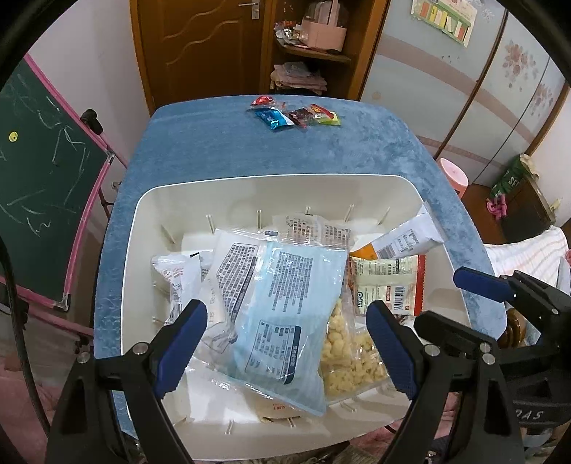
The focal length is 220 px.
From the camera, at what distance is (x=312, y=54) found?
2.499 feet

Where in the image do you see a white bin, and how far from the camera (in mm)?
[140, 228], 184 mm

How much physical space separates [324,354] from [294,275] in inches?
2.87

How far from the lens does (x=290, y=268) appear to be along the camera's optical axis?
7.32 inches

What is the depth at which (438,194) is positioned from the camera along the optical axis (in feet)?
1.22

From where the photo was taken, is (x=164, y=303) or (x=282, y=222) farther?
(x=282, y=222)

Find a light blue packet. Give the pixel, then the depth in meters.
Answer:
[286,316], 0.151 meters

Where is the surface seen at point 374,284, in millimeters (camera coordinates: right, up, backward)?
(95, -55, -222)

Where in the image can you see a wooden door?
[198,43]

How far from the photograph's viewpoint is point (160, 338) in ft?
0.23

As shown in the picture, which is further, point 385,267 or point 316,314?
point 385,267

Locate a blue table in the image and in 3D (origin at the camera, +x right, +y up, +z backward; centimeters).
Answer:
(220, 149), at (-11.4, 14.7, -36.3)

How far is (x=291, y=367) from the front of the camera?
123mm

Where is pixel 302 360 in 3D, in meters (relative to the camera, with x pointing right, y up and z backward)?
(0.011, -0.083, -0.127)

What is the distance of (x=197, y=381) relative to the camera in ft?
0.59

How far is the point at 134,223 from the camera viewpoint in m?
0.17

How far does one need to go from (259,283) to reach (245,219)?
0.11 m

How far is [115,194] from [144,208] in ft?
3.81

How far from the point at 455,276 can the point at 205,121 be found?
0.49m

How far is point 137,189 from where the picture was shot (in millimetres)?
302

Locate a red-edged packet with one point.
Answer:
(388, 284)

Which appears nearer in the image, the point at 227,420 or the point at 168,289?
the point at 227,420
